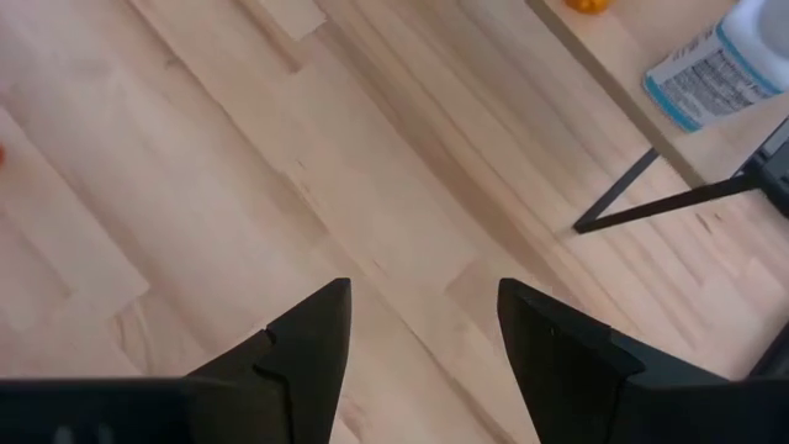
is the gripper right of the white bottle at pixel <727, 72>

No

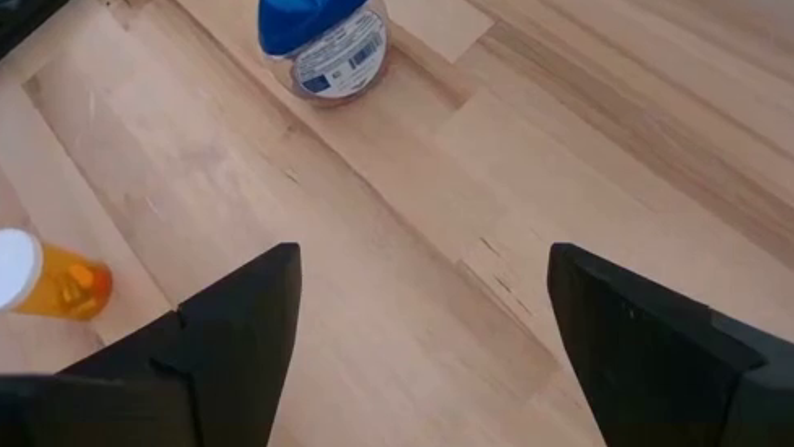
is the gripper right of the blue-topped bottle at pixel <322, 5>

Yes

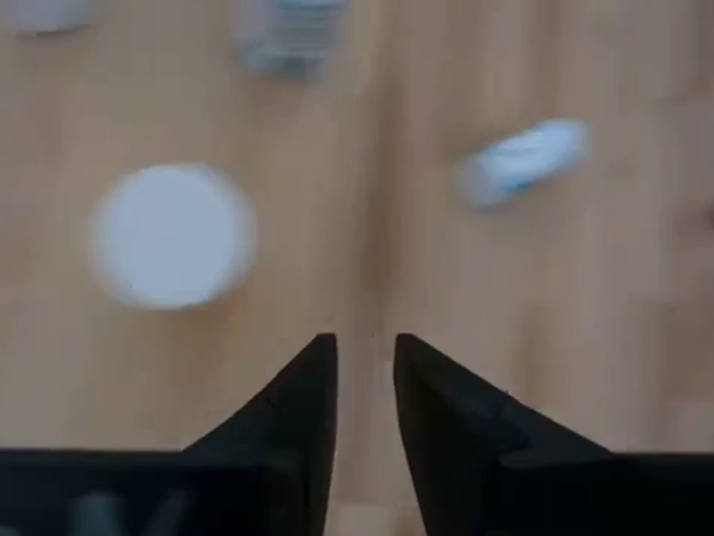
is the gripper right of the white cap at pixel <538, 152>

No

